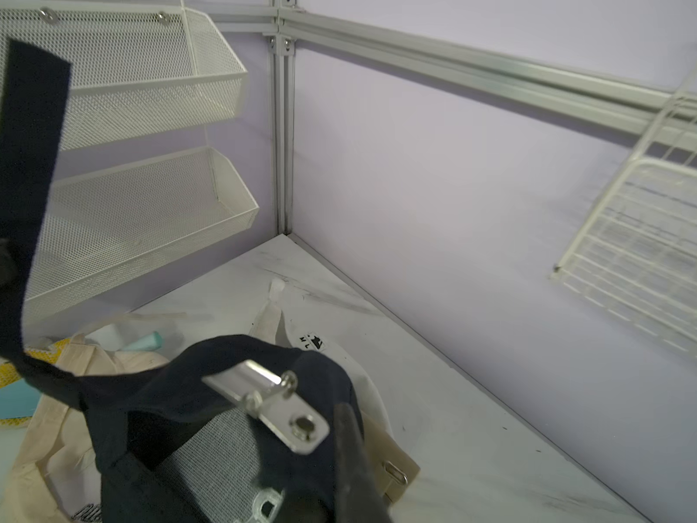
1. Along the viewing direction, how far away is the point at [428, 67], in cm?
34.7 centimetres
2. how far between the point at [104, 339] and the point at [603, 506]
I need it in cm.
72.7 centimetres
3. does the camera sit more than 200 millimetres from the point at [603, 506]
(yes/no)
yes
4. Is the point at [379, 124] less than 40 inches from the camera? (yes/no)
yes
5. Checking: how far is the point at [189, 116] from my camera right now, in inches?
12.3 inches
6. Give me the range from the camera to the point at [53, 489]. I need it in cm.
30.0 centimetres
